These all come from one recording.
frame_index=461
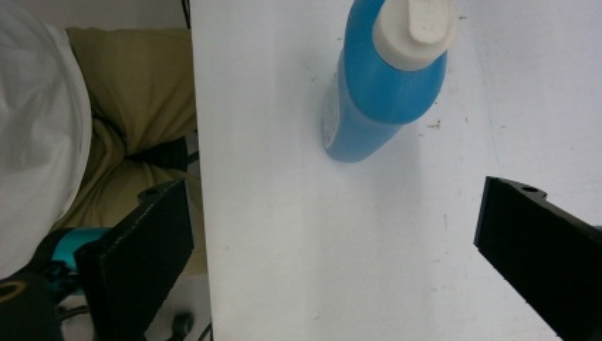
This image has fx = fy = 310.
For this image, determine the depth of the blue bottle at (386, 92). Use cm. 14.6cm
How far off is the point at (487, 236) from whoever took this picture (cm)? 9.4cm
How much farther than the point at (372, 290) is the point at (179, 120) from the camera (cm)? 19.0cm
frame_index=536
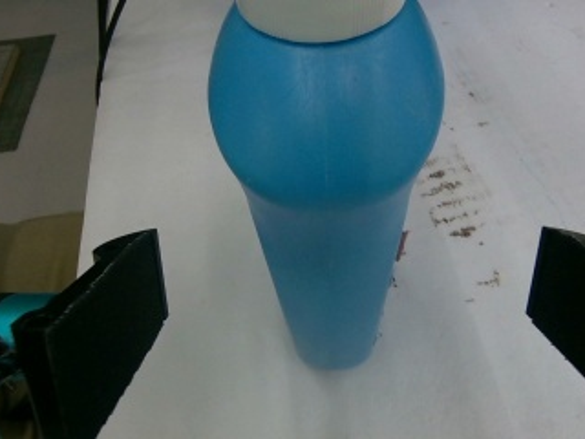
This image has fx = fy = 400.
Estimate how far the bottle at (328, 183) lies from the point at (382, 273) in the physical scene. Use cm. 5.1cm
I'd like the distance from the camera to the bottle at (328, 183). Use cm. 7.3cm
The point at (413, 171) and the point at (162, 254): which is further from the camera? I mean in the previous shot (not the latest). the point at (413, 171)
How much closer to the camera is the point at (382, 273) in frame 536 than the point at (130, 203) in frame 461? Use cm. 30.4cm
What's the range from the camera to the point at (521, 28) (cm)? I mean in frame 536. 33.6cm
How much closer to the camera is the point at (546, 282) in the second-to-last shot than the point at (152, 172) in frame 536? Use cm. 21.2cm
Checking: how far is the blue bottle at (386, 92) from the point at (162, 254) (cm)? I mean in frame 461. 11.7cm
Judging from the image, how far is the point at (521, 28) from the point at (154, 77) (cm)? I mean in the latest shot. 32.0cm
